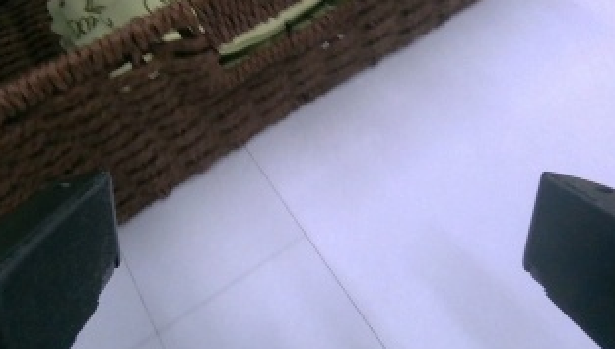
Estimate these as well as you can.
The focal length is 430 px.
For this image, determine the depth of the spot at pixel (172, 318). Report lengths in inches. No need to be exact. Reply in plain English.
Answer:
That's 9 in.
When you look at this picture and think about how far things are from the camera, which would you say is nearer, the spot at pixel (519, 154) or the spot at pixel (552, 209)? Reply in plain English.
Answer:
Closer: the spot at pixel (552, 209)
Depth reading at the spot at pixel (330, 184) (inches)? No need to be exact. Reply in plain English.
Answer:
The depth is 9 in.
